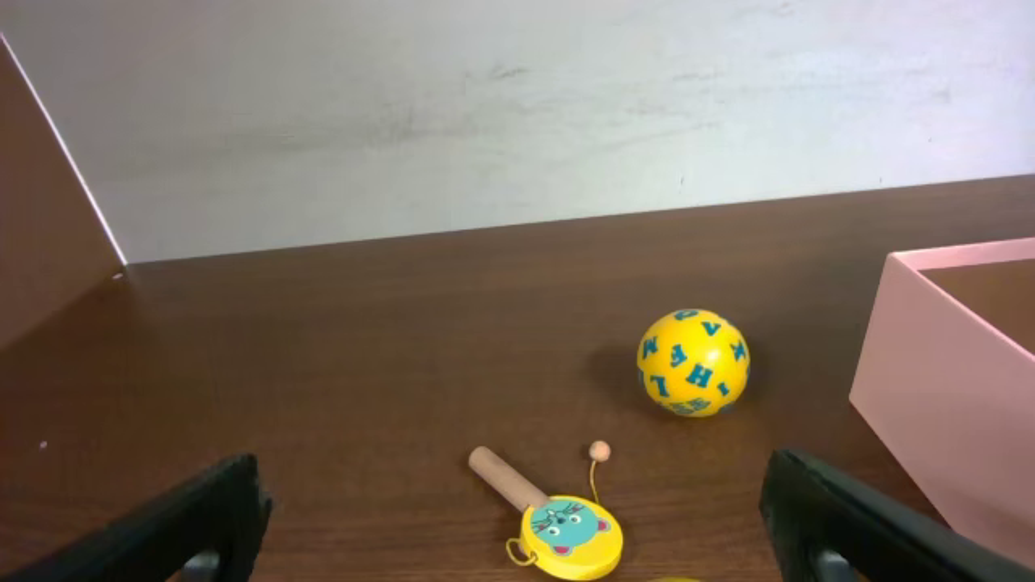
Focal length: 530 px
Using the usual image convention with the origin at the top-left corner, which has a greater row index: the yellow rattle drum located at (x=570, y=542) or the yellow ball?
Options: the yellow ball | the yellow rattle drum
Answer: the yellow rattle drum
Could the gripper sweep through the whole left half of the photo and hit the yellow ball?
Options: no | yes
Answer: no
